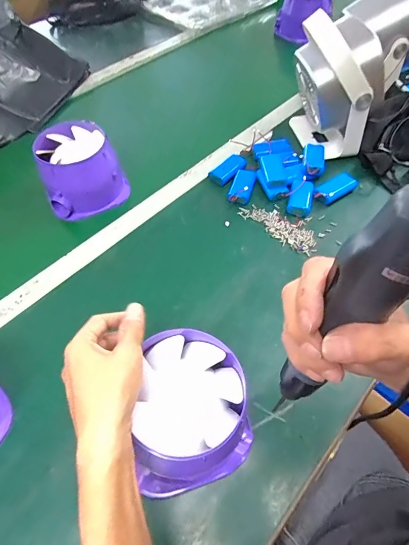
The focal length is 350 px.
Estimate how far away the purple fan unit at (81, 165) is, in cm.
58.7
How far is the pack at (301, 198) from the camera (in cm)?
57.7
